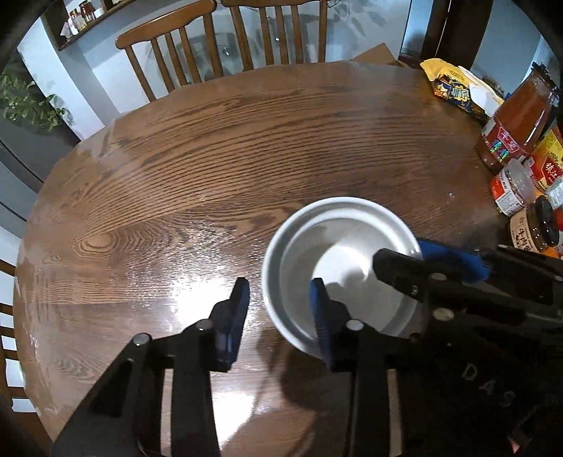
Q: the depth at pixel (198, 183)?
(A) 0.299 m (B) 0.200 m
A: B
Q: Need depth of pixel (216, 196) from the camera.
(A) 0.642 m (B) 0.352 m (C) 0.105 m (D) 0.192 m
A: D
Q: Is the distance from the camera to pixel (228, 64) smaller than the distance from the camera to pixel (370, 123)?
(A) Yes (B) No
A: B
Q: If I'm looking through this camera, how far away is pixel (116, 109)?
(A) 0.419 m (B) 1.759 m (C) 3.606 m (D) 0.858 m
A: D
Q: Is pixel (193, 155) less than 0.09 m out from the lens?
(A) No (B) Yes
A: A
